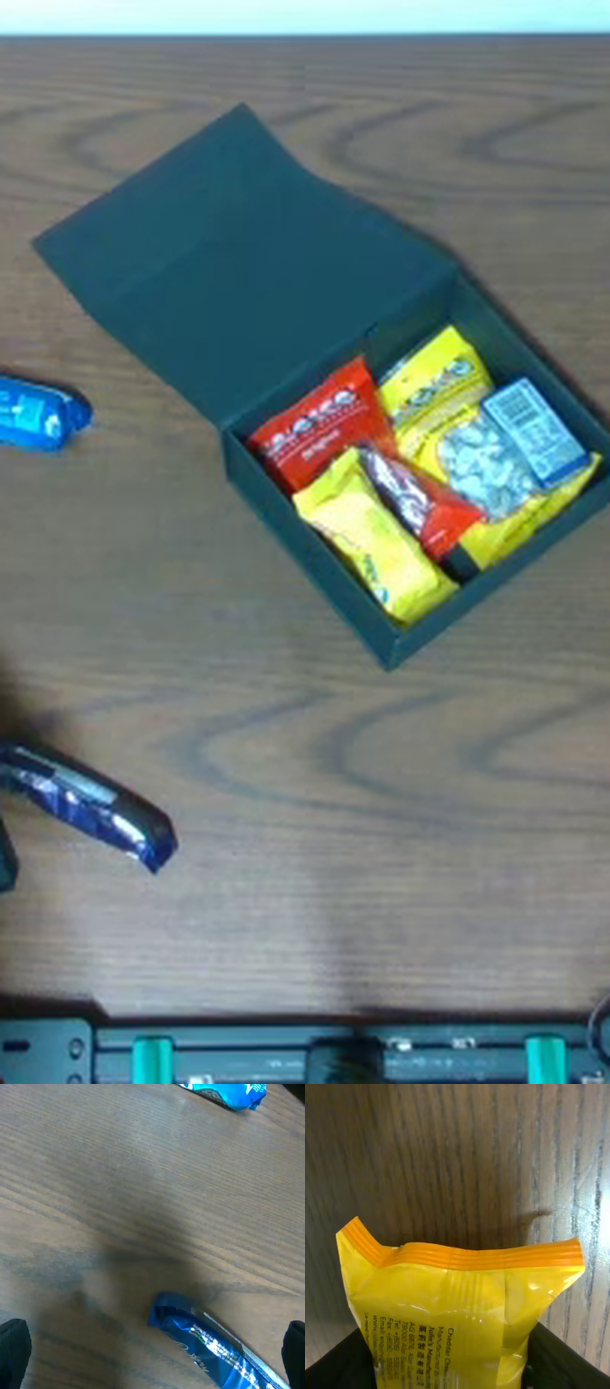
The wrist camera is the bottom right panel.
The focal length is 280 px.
**Tell me whether the spot at (x=317, y=1115) is closer to the camera than the spot at (x=313, y=1347). Return a boolean.**
true

**distance from the spot at (x=598, y=1165) to the spot at (x=483, y=1256)? Use mm.**
38 millimeters

**what is distance of the yellow snack packet at pixel (x=451, y=1295) to the camera
Use mm.**
67 millimeters

**Could you check if the spot at (x=483, y=1256) is closer to the camera than 140 millimeters? Return a boolean.**
true

**Estimate the camera's range to the spot at (x=598, y=1165). Use mm.**
72 millimeters

**distance from the yellow snack packet at pixel (x=451, y=1295) to the spot at (x=313, y=1347)? Use mm.**
84 millimeters

